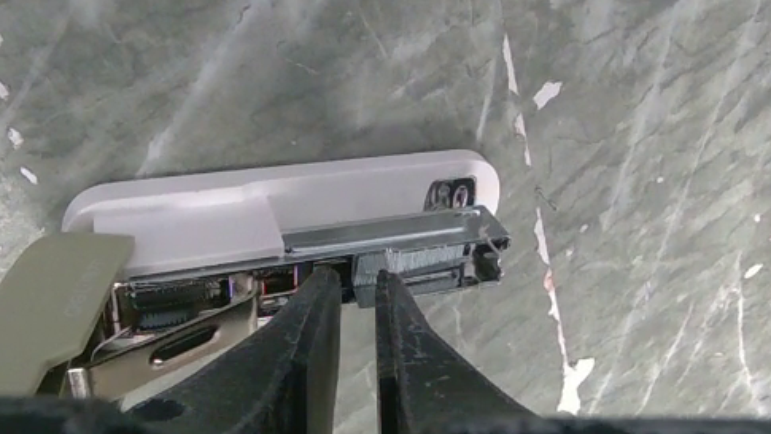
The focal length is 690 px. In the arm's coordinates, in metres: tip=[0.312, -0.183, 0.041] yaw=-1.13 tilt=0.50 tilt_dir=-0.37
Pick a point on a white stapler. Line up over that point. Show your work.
White stapler: at (271, 197)
Where the gripper would land: (340, 250)
Error right in the picture ≈ -0.012 m
Error up in the picture ≈ 0.011 m
Picture right, in the arm's axes = (cos(yaw), sin(yaw)) = (cos(-1.13), sin(-1.13)) = (0.427, -0.904)
Picture up, in the arm's axes = (-sin(yaw), cos(yaw)) = (0.904, 0.427)
Move = error right × picture right + error up × picture up = -0.012 × (0.427, -0.904) + 0.011 × (0.904, 0.427) = (0.005, 0.016) m
Goal = tip + move = (0.312, -0.183) + (0.005, 0.016) = (0.317, -0.167) m
Length of the move = √(0.005² + 0.016²) = 0.017 m
Lined up before the move (within 0.02 m)? 0.017 < 0.02, so yes
